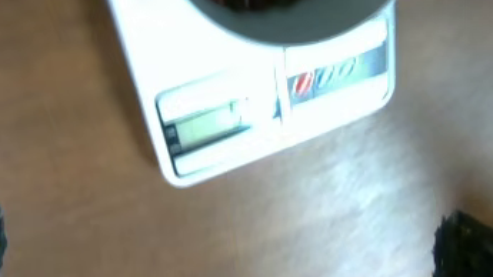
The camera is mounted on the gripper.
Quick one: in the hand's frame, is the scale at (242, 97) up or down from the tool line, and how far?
5.3 centimetres down.
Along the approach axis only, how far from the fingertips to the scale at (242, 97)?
15.1 centimetres.
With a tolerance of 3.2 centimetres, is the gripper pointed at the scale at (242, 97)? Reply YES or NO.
NO.
